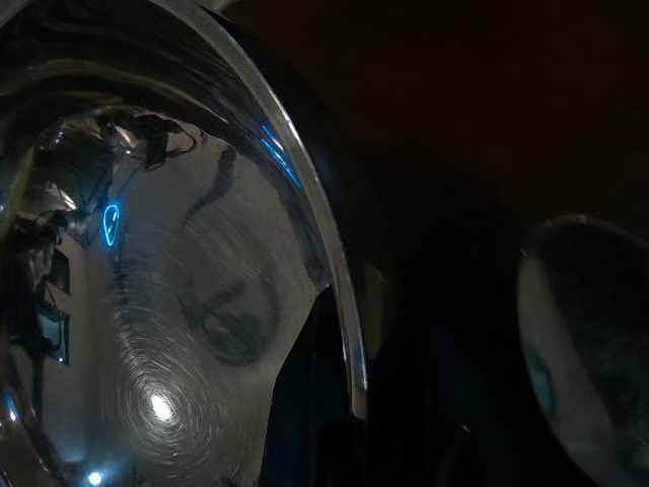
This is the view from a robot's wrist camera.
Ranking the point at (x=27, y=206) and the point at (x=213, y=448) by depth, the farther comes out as the point at (x=27, y=206).
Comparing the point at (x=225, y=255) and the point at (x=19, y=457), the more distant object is the point at (x=19, y=457).
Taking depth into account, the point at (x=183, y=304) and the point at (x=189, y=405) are 34 millimetres apart.
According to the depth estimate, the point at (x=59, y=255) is 159 millimetres from the camera.
